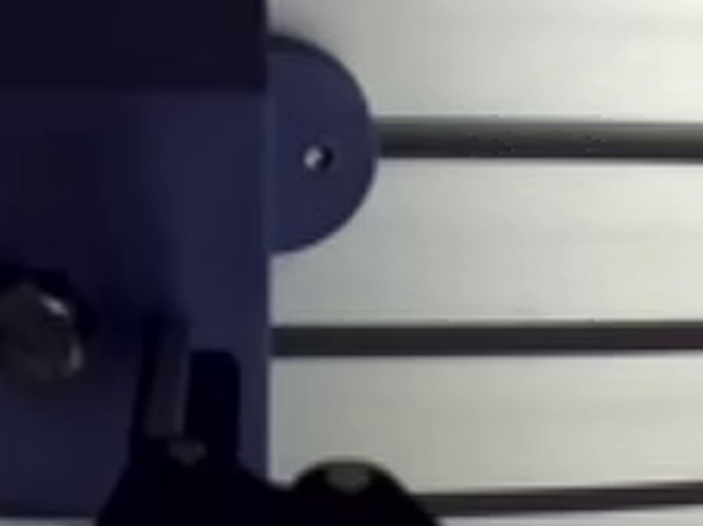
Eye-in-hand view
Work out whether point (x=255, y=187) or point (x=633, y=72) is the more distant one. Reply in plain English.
Checking point (x=255, y=187) against point (x=633, y=72), the farther from the camera turns out to be point (x=633, y=72).

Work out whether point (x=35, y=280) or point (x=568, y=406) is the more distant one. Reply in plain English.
Checking point (x=35, y=280) against point (x=568, y=406), the farther from the camera turns out to be point (x=568, y=406).

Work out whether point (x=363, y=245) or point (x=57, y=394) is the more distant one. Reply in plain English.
Checking point (x=363, y=245) against point (x=57, y=394), the farther from the camera turns out to be point (x=363, y=245).

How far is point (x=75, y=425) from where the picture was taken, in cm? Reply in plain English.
From where the picture was taken, point (x=75, y=425) is about 18.5 centimeters away.

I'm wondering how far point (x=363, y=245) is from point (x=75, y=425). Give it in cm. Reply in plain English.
The direct distance between point (x=75, y=425) and point (x=363, y=245) works out to 9.1 centimeters.

